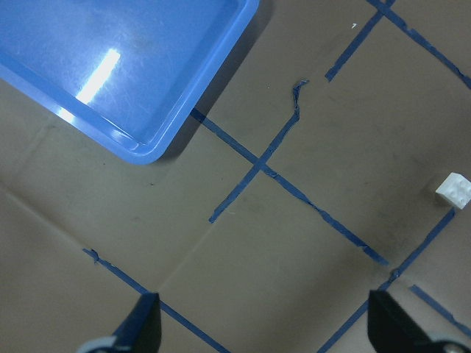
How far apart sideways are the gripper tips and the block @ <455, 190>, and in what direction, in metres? right 0.254
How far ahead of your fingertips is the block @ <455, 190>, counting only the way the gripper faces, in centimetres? 26.1
